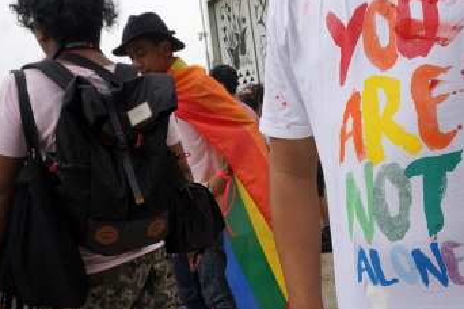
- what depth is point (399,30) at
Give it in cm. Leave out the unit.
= 93.8
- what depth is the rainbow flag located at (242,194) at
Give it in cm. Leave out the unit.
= 258.4
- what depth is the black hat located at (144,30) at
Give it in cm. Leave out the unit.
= 247.6
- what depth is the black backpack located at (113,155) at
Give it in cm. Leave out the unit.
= 154.9
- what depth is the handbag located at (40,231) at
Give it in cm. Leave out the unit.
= 149.9
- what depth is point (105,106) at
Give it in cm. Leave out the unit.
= 151.6
